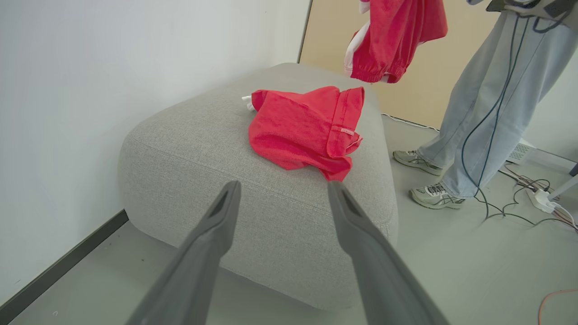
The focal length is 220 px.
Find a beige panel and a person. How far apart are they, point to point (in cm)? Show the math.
Beige panel: pixel (420, 90), depth ≈ 156.8 cm
Person: pixel (487, 90), depth ≈ 75.8 cm
Offset in the image plane ≈ 34.1 cm
Depth offset = 156.8 - 75.8 = 81.0 cm
Total distance = sqrt(offset in the image plane^2 + depth offset^2) = sqrt(34.1^2 + 81.0^2) = 87.9 cm
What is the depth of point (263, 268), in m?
0.392
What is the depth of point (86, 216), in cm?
47.6
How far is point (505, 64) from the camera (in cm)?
69.2
